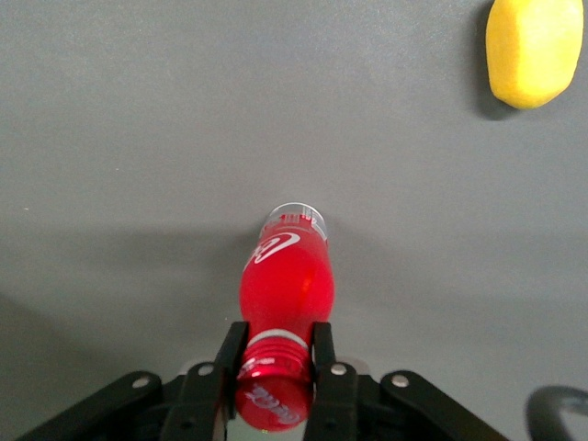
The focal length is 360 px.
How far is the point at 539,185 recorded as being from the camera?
28.6 centimetres

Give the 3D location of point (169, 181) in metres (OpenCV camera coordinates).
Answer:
(-0.104, -0.032, 0.284)

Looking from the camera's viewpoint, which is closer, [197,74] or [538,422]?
[197,74]

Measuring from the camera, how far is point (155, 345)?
324mm

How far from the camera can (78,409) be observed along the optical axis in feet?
0.299

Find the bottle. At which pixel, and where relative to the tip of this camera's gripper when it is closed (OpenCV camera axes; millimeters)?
(286,284), offset (4, -26, 0)

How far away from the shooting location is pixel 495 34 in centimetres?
23.8

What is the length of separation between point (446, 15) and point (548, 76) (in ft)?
0.271

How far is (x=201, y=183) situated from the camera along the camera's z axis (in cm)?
28.5

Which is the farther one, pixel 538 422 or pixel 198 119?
pixel 538 422

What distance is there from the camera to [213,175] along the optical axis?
283mm

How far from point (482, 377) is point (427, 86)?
271 millimetres

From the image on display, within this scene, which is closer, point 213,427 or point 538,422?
point 213,427

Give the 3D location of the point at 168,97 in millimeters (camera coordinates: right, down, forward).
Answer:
(-99, -93, 267)

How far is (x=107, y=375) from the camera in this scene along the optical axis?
33.2 cm

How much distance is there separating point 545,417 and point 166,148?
1.425ft

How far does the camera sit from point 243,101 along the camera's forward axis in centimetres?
26.9

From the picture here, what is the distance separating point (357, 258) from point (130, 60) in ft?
0.772
